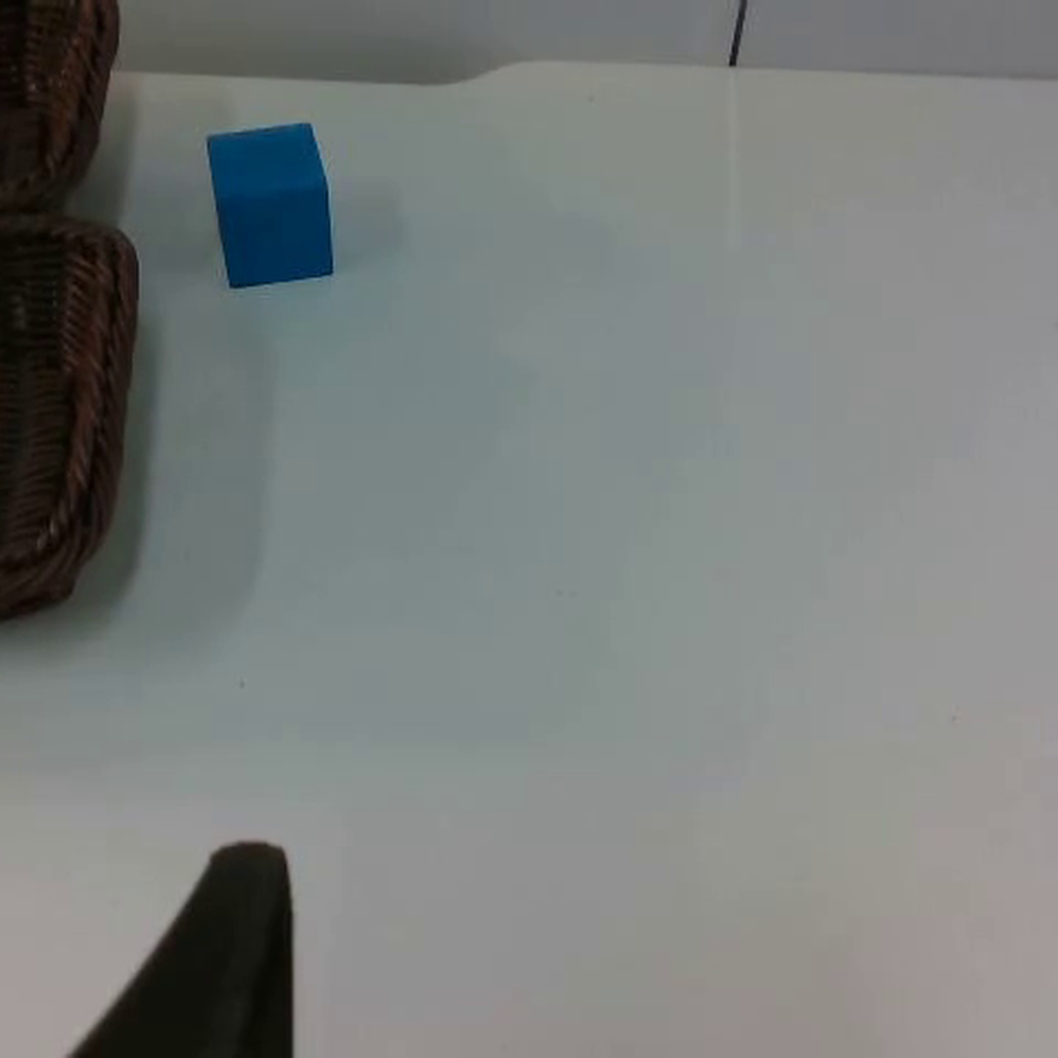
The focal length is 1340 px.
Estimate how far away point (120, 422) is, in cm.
48.2
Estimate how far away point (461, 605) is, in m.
0.492
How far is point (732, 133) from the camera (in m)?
0.682
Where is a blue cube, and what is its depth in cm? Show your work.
Pixel: (267, 170)
Endpoints: (262, 130), (284, 281)
Size in the image = √((284 - 262)² + (281 - 130)²) = 153 px
True size ≈ 6.6 cm
Distance from the camera = focal length · true size / size in the image = 1340 · 6.6 / 153 = 57.8 cm
